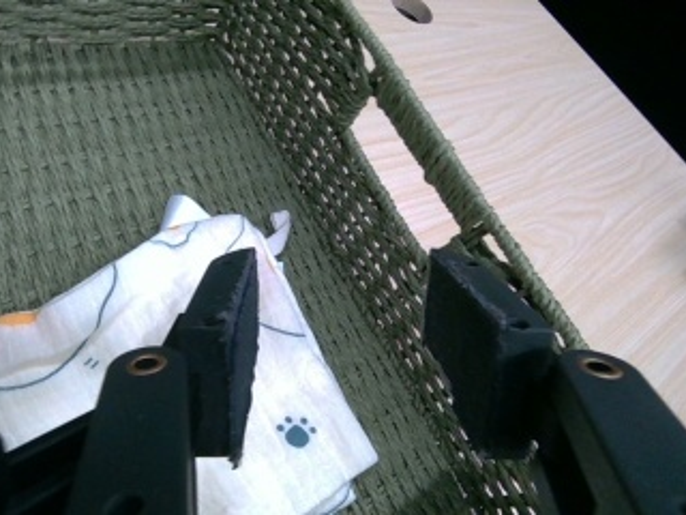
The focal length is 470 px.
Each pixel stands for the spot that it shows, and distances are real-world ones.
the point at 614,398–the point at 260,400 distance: 0.172 m
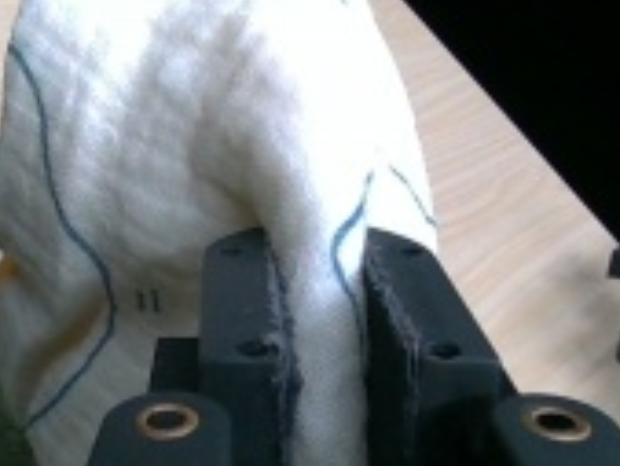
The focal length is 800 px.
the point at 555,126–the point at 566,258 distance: 0.262 m
